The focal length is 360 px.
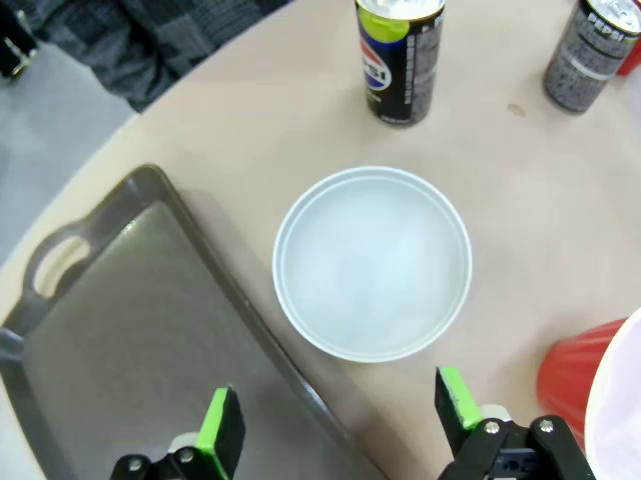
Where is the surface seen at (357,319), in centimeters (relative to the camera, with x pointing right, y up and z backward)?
(2.8, -4.6, -22.8)

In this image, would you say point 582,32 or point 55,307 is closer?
point 582,32

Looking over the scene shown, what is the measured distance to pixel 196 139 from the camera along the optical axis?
273 mm

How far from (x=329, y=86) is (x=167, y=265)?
188 millimetres

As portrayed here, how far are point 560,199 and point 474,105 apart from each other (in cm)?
10.6

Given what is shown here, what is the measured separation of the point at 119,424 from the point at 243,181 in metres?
0.21

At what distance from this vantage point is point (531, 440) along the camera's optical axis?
7.9 centimetres

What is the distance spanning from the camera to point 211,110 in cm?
27.7

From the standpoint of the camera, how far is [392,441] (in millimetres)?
220

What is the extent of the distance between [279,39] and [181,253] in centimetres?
20.5

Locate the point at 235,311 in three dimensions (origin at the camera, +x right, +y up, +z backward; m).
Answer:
(-0.052, -0.043, -0.240)

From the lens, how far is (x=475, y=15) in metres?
0.29

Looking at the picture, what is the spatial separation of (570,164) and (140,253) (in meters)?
0.36

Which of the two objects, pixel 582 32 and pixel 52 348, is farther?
pixel 52 348

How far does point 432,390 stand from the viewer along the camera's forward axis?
224 mm

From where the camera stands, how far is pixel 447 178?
0.26 meters

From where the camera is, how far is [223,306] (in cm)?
24.1

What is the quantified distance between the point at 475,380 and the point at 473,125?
19.6cm

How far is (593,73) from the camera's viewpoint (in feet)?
0.65

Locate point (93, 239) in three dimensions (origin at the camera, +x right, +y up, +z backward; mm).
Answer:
(-178, 7, -259)
